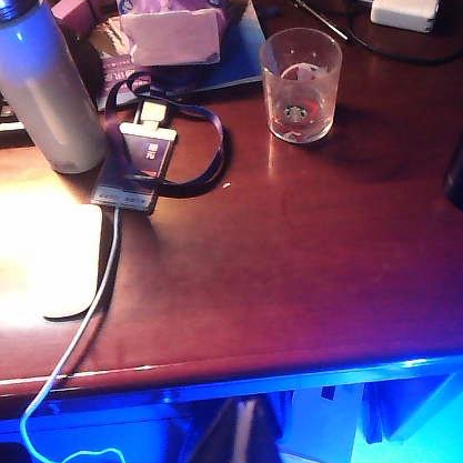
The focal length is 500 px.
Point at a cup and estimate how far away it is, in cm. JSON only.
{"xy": [300, 59], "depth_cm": 51.9}
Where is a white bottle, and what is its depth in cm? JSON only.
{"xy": [3, 18], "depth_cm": 36.9}
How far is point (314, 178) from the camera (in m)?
0.516
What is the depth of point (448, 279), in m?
0.454
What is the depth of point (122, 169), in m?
0.514
